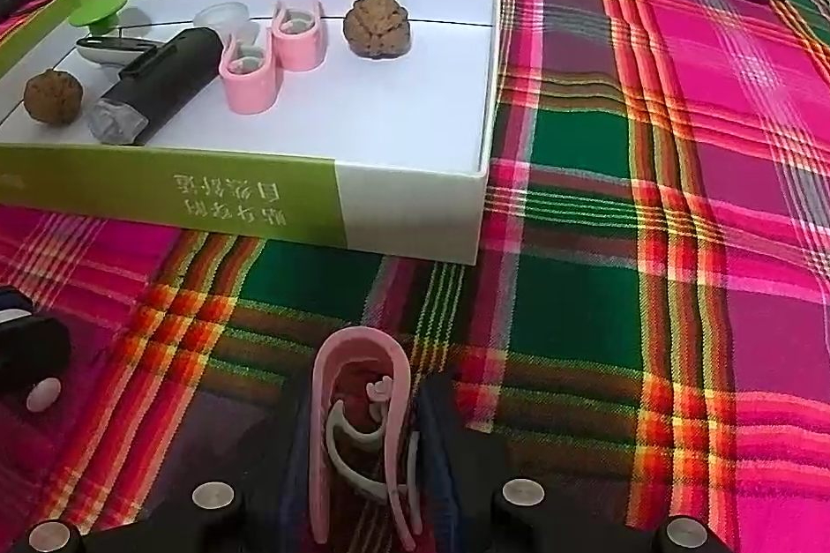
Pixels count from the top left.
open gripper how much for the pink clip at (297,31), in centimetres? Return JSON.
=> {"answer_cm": 2.3}
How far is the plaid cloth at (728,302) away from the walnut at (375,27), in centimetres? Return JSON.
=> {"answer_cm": 16.5}
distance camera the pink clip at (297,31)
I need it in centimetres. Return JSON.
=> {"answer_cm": 22.5}
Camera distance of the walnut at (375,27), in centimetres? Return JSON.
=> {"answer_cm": 20.6}
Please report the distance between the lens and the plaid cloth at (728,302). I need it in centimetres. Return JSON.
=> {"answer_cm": 13.5}
